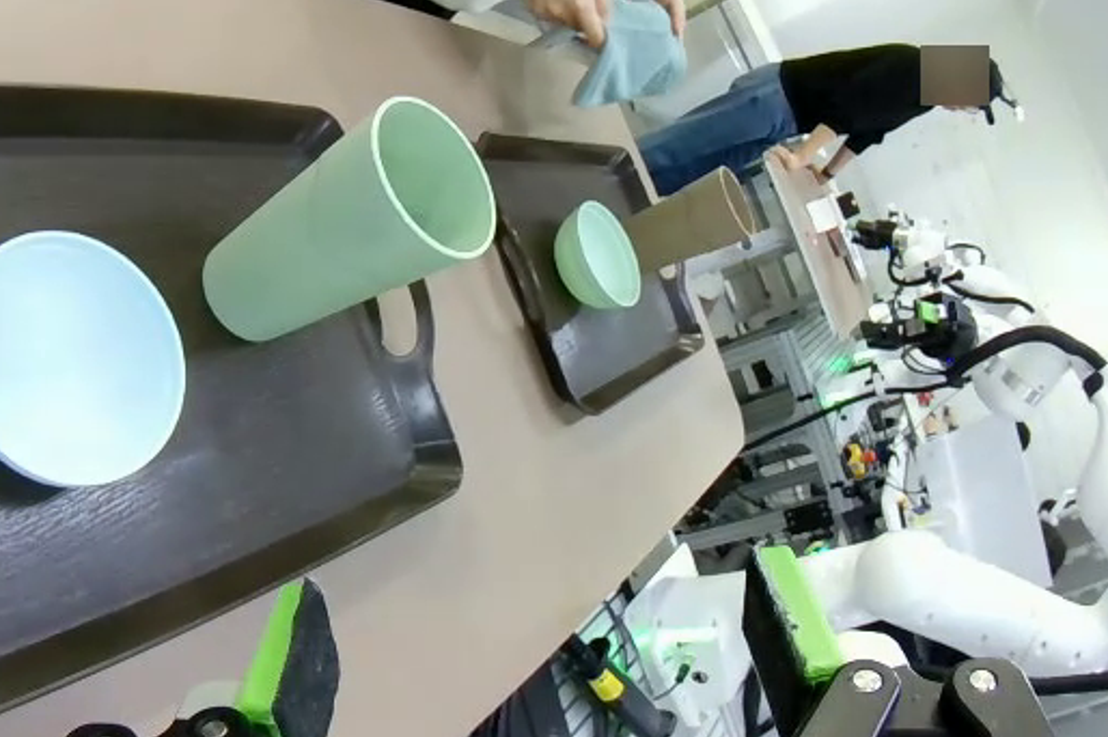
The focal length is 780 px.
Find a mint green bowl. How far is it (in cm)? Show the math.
Location: (596, 257)
Endpoints: (572, 213), (620, 307)
Span in pixels = sqrt((620 - 572)^2 + (307 - 213)^2) = 106 px
Actual span: about 11.2 cm
Distance = focal length * actual span / span in pixels = 780 * 11.2 / 106 = 82.4 cm
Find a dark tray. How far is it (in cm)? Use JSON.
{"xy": [3, 585], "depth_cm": 28.8}
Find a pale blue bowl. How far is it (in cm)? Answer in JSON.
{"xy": [93, 332], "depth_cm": 33.9}
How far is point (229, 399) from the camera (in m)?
0.448
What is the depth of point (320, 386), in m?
0.518
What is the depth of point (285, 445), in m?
0.475
